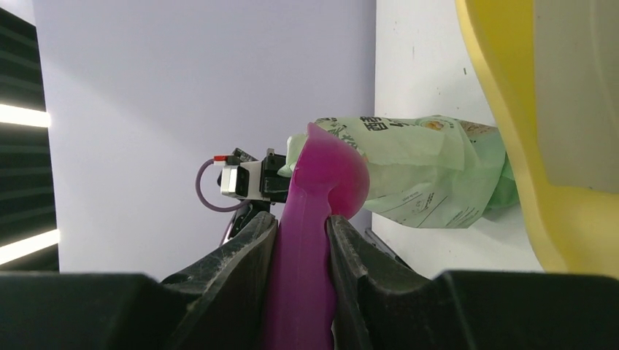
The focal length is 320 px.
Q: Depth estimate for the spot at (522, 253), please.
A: Its depth is about 12.9 inches.
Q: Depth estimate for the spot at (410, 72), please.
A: Its depth is about 24.9 inches.
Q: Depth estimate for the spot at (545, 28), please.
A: Its depth is about 8.2 inches.
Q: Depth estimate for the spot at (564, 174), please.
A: Its depth is about 7.5 inches.
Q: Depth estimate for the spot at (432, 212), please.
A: Its depth is about 14.3 inches.
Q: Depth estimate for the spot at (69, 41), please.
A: Its depth is about 33.6 inches.
